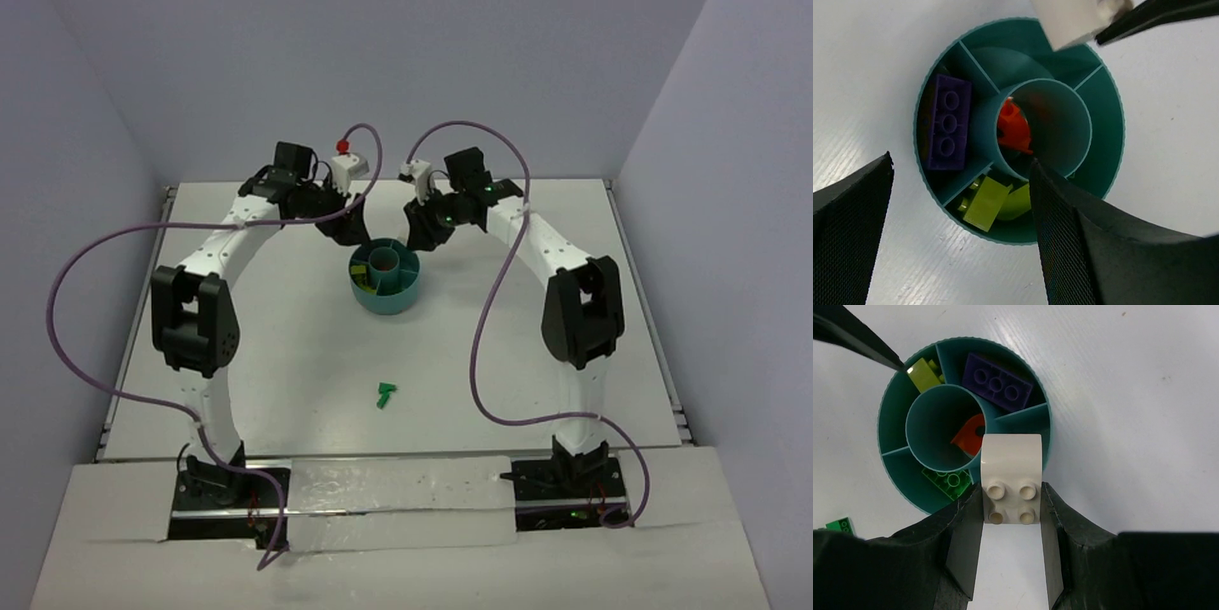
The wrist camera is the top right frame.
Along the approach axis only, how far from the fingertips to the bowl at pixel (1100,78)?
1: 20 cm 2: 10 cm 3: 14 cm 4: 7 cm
2: 10 cm
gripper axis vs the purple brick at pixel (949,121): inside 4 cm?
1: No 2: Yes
1: No
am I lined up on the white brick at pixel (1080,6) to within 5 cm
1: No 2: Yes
1: No
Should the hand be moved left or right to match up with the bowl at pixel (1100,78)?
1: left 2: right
2: right
